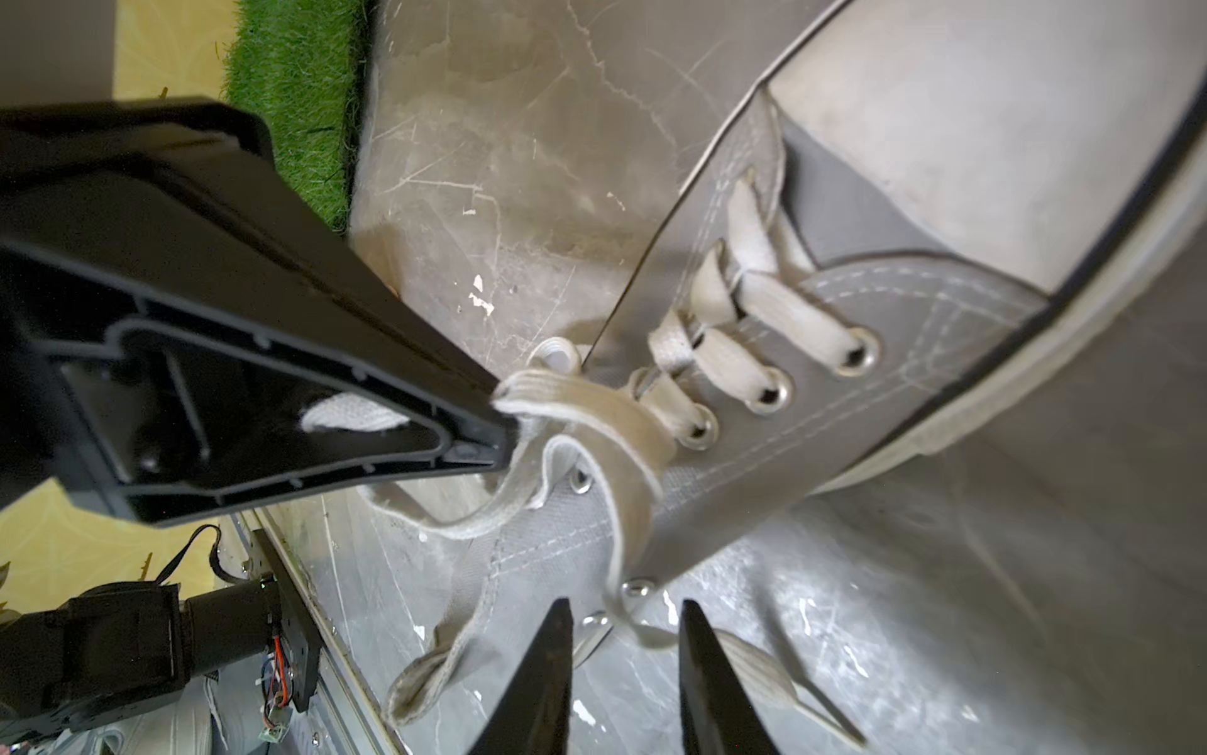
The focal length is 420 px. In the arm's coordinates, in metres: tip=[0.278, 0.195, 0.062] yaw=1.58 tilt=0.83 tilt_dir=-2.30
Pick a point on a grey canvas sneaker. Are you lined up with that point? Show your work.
Grey canvas sneaker: at (945, 192)
Spot straight below the gripper: (726, 554)
Gap right in the picture ≈ 0.060 m
Gap up in the picture ≈ 0.079 m
Picture right, in the arm's axes = (cos(yaw), sin(yaw)) = (cos(1.58), sin(1.58)) = (-0.009, 1.000)
Picture up, in the arm's axes = (-sin(yaw), cos(yaw)) = (-1.000, -0.009)
Move = gap right × picture right + gap up × picture up = 0.060 × (-0.009, 1.000) + 0.079 × (-1.000, -0.009) = (-0.080, 0.059) m
Target = tip + move = (0.278, 0.195) + (-0.080, 0.059) = (0.198, 0.254) m
Length of the move = √((-0.080)² + 0.059²) = 0.099 m
Lined up (within 0.02 m)? 0.099 ≥ 0.02, so no
